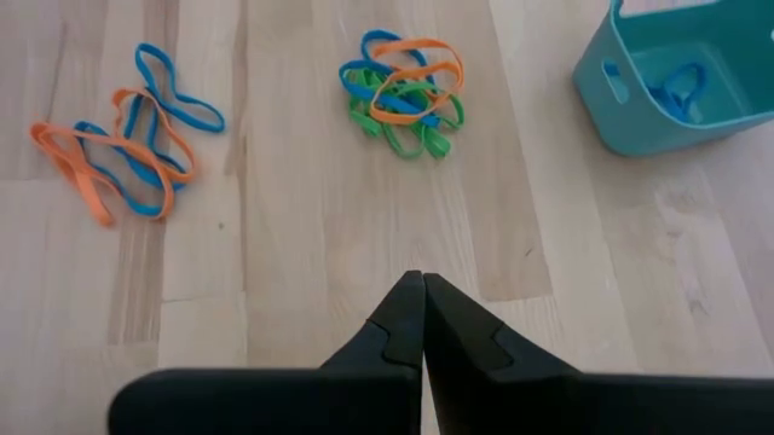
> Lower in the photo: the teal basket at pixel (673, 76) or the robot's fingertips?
The robot's fingertips.
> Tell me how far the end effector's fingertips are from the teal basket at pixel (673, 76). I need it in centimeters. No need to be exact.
32 centimeters.
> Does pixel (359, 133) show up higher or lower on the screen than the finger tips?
Higher.
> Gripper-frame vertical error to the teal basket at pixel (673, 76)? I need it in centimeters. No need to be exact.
Up 5 centimeters.
